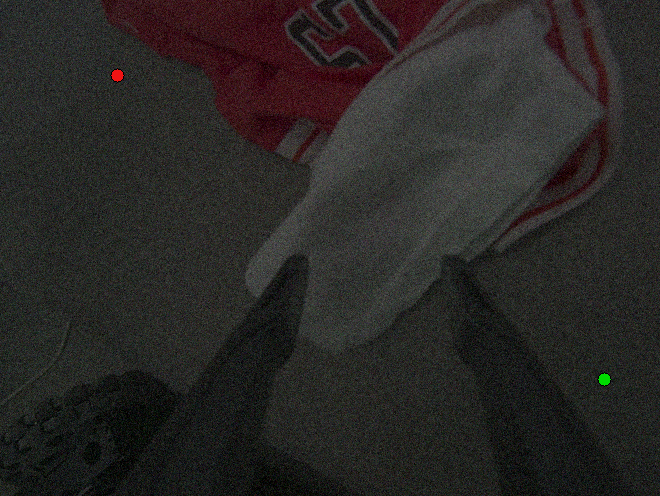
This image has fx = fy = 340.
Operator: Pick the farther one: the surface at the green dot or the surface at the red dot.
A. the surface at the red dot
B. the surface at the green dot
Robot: A. the surface at the red dot
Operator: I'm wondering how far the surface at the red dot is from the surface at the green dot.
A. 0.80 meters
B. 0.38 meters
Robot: B. 0.38 meters
